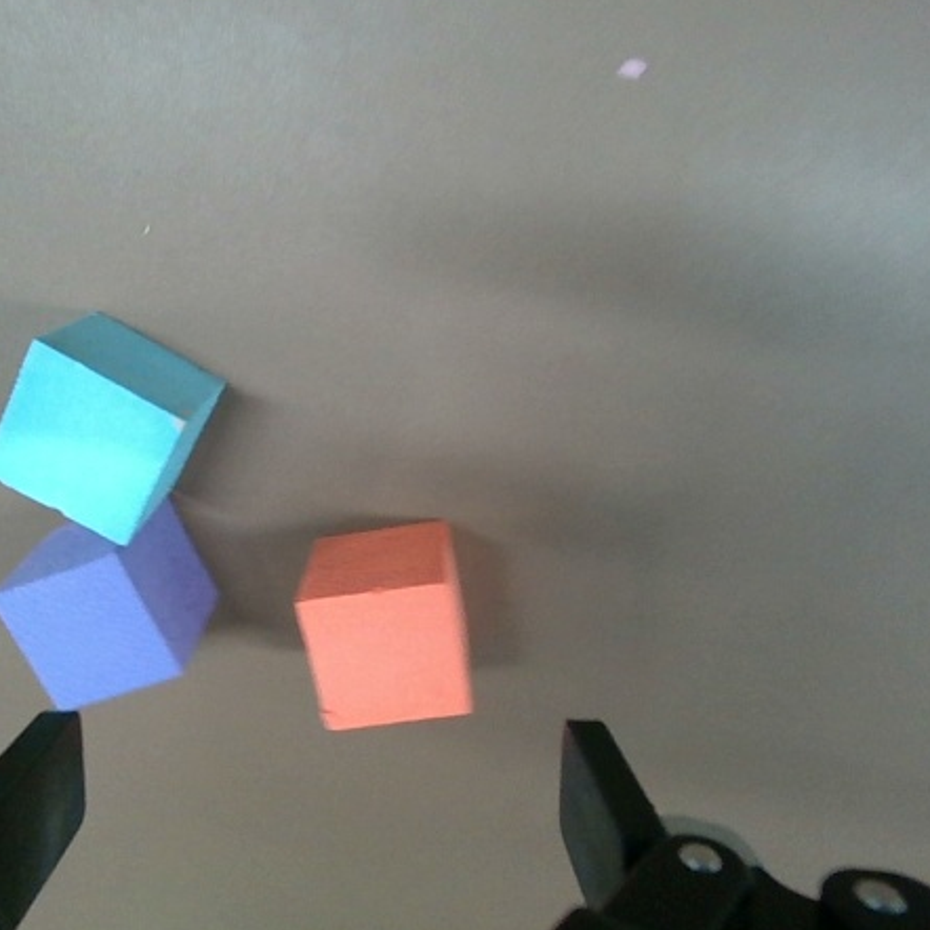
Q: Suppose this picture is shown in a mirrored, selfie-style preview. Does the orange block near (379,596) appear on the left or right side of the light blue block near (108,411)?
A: Left.
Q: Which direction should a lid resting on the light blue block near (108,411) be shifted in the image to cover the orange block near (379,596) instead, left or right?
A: Right.
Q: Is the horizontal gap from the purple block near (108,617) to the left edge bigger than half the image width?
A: No.
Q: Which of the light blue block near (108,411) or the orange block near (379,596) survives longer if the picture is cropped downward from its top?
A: The orange block.
